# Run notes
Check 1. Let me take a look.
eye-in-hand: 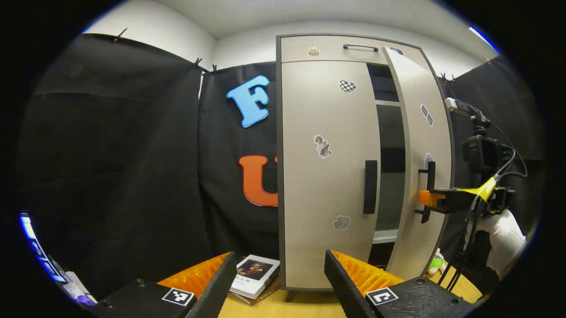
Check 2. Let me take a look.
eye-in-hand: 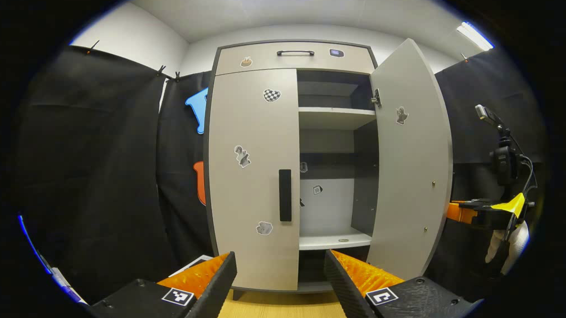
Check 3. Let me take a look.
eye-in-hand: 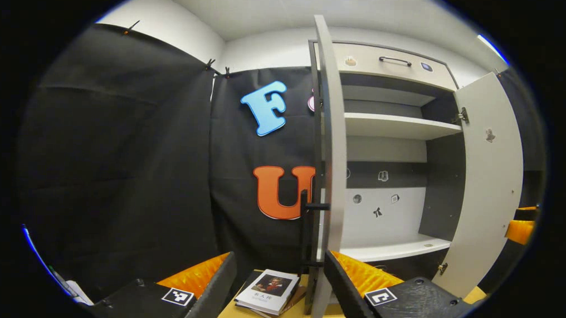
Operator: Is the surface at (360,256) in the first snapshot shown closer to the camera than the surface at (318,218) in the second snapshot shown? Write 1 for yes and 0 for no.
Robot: 1
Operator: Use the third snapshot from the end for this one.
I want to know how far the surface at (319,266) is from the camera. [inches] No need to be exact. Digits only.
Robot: 17
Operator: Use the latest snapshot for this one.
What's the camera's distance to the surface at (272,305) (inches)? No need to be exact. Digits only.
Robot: 16
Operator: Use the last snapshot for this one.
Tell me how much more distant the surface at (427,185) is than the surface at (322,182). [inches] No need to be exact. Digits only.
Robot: 7
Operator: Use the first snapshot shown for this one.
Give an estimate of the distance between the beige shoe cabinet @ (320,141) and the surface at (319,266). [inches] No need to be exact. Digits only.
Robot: 16
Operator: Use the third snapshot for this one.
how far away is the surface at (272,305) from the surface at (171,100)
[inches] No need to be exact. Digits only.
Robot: 39
